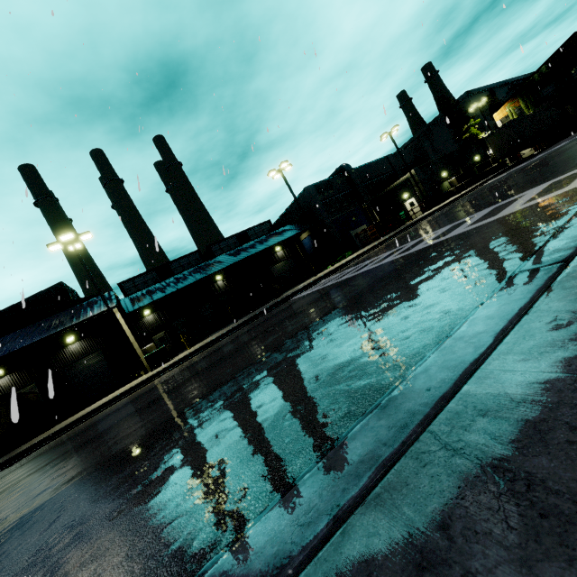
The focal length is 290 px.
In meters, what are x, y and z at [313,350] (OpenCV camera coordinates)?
(0.37, 0.93, 4.34)

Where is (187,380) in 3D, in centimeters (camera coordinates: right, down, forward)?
(-284, 261, 815)

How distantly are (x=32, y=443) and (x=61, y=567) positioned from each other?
15.9m

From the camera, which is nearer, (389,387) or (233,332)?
(389,387)

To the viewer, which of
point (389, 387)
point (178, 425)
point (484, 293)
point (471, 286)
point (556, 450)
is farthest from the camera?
point (178, 425)

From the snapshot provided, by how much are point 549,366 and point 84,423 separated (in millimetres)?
15916

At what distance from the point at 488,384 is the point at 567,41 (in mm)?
52667

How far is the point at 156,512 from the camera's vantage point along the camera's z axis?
2279mm

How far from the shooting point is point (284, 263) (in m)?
41.4

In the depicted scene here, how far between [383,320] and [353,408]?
1938 mm

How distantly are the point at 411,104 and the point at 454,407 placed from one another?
8810 centimetres

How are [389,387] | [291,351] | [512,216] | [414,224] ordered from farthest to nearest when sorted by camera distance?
[414,224]
[512,216]
[291,351]
[389,387]

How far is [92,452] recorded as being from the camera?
5.78 metres

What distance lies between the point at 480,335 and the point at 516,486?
0.97m

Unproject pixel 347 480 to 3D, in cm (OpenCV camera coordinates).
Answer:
(23, 76, 114)

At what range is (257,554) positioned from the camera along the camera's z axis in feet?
3.40

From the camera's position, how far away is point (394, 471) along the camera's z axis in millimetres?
1093

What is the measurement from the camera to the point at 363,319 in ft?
14.7

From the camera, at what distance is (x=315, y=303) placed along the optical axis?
9.65 m

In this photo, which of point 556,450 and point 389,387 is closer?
point 556,450

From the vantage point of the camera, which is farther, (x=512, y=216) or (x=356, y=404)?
(x=512, y=216)

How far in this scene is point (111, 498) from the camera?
9.96ft

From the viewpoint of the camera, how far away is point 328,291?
1087 cm
